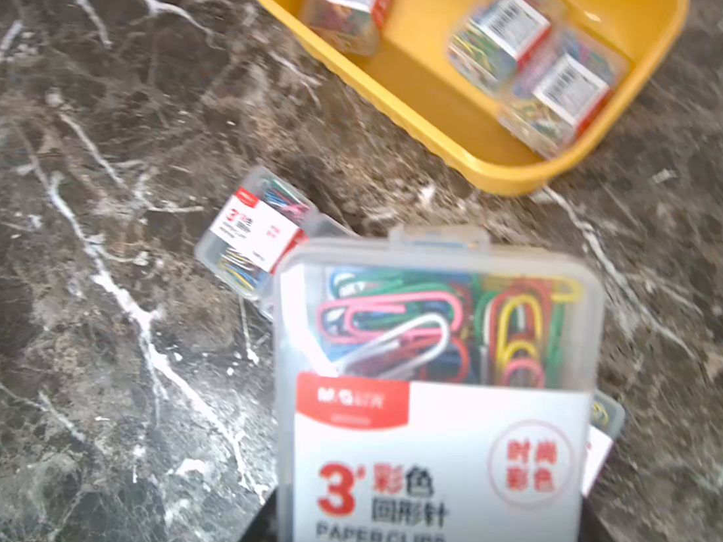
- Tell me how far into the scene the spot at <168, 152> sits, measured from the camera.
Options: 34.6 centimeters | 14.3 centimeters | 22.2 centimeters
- 34.6 centimeters
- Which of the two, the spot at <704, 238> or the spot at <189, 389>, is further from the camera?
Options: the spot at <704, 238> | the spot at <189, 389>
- the spot at <189, 389>
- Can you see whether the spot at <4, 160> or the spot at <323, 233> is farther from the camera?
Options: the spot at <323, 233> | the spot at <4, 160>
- the spot at <4, 160>
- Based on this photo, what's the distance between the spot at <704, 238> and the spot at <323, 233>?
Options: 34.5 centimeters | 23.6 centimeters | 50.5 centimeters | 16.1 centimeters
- 23.6 centimeters
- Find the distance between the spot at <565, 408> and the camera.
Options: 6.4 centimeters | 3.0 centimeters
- 6.4 centimeters
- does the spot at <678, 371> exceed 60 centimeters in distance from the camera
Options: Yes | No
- No
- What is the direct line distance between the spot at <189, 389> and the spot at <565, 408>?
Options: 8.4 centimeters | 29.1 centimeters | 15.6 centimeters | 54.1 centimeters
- 29.1 centimeters
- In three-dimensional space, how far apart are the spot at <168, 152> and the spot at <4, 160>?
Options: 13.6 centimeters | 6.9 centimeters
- 13.6 centimeters
